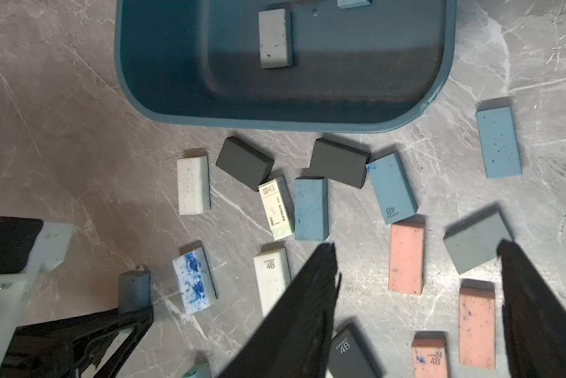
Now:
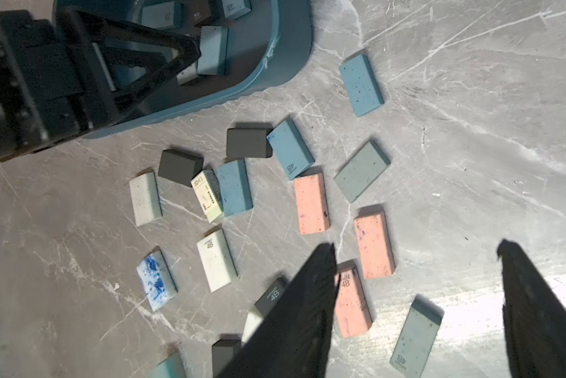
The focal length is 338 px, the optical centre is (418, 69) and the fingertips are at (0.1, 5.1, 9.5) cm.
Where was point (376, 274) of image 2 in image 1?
[475, 363]
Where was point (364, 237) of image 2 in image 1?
[469, 318]
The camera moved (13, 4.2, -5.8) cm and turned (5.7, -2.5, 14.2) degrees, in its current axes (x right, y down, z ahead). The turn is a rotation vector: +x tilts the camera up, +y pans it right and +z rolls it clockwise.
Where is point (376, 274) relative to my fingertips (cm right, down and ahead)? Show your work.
In image 1: (475, 363)
Lens distortion: small
With the camera's turn undone = (475, 363) rotated by (-5.7, 2.5, -14.2) degrees = (580, 404)
Parallax in x = 580 − 376 = 204 px
Pixels from centre = 580 − 418 = 162 px
Depth = (focal length × move right − pixels from centre × move ahead) / parallax = (338 × 13 − 162 × (-5.8)) / 204 = (4394 − (-939.6)) / 204 = 5333.6 / 204 = 26.1 cm
Right of the camera ≈ -3.3 cm
Down from the camera ≈ 14.8 cm
Offset = (right, down, depth) − fingertips = (-3.3, 14.8, 26.1) − (0.1, 5.1, 9.5) = (-3.4, 9.7, 16.6) cm
Would the fingertips close on that exact spot? no
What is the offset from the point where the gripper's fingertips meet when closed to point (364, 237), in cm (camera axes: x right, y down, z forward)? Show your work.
In image 1: (469, 318)
Lens distortion: small
With the camera's turn undone = (469, 318) rotated by (-5.7, 2.5, -14.2) degrees = (559, 353)
Parallax in x = 559 − 364 = 195 px
Pixels from centre = 559 − 418 = 141 px
Depth = (focal length × move right − pixels from centre × move ahead) / parallax = (338 × 13 − 141 × (-5.8)) / 195 = (4394 − (-817.8)) / 195 = 5211.8 / 195 = 26.7 cm
Right of the camera ≈ -4.3 cm
Down from the camera ≈ 12.4 cm
Offset = (right, down, depth) − fingertips = (-4.3, 12.4, 26.7) − (0.1, 5.1, 9.5) = (-4.4, 7.3, 17.2) cm
Would the fingertips close on that exact spot? no
